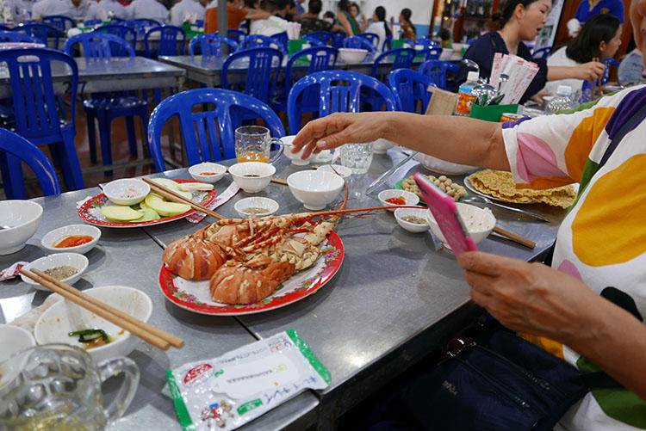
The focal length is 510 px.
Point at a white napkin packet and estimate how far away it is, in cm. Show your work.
Position in the image: (244, 383)
Opposite edges: (175, 405), (318, 359)
Size in pixels = sqrt((318 - 175)**2 + (405 - 359)**2) = 150 px
Physical size ~ 15.9 cm
Distance from the camera = focal length * physical size / size in pixels = 510 * 15.9 / 150 = 54.1 cm
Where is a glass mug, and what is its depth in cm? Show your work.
Position in the image: (255, 144)
Opposite edges: (235, 138), (282, 151)
Size in pixels = sqrt((282 - 235)**2 + (151 - 138)**2) = 49 px
Physical size ~ 9.9 cm
Distance from the camera = focal length * physical size / size in pixels = 510 * 9.9 / 49 = 103.0 cm
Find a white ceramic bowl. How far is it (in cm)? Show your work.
Position in the image: (90, 320)
Opposite edges: (34, 332), (152, 310)
Size in pixels = sqrt((152 - 34)**2 + (332 - 310)**2) = 120 px
Physical size ~ 13.7 cm
Distance from the camera = focal length * physical size / size in pixels = 510 * 13.7 / 120 = 58.2 cm
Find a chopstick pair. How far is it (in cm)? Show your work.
Position in the image: (108, 311)
Opposite edges: (20, 270), (180, 347)
Size in pixels = sqrt((180 - 20)**2 + (347 - 270)**2) = 178 px
Physical size ~ 19.2 cm
Distance from the camera = focal length * physical size / size in pixels = 510 * 19.2 / 178 = 55.0 cm
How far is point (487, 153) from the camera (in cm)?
94.6
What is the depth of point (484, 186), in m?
1.05
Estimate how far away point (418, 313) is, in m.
0.67
